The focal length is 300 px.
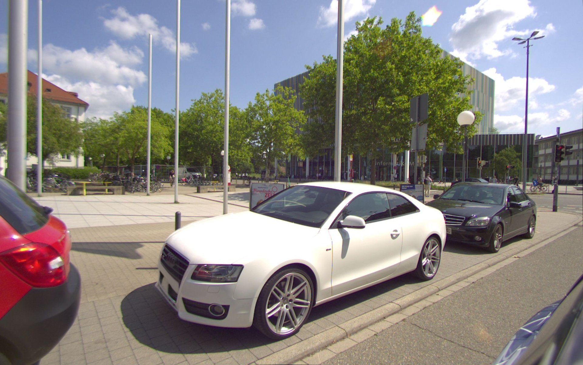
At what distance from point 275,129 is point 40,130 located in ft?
60.5

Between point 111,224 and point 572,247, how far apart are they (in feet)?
38.8

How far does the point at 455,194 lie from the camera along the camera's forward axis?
853 cm

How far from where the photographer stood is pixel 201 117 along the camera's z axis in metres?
40.8

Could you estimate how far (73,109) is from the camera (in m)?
47.3

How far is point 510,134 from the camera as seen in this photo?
62546 mm

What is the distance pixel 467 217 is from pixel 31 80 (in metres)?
7.45

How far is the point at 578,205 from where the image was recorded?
56.5 feet

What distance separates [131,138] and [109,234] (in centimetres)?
1702

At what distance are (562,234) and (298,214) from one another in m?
8.76

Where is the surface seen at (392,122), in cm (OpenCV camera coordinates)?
(708, -368, 2037)

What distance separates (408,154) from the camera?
5784cm

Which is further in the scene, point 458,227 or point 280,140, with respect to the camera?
point 280,140

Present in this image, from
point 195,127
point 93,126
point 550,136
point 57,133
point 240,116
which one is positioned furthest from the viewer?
point 550,136

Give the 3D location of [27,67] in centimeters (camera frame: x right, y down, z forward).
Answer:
(-297, -122, 344)

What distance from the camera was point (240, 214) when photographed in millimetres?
3830

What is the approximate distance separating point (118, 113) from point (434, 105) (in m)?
22.7

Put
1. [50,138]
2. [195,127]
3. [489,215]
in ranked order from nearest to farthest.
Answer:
[489,215] → [50,138] → [195,127]

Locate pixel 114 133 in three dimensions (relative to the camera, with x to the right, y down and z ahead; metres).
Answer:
(-13.12, -3.32, 22.78)

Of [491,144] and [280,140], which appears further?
[491,144]

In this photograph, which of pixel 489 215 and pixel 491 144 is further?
pixel 491 144

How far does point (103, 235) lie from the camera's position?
6948 millimetres

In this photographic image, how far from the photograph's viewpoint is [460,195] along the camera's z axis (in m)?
8.61
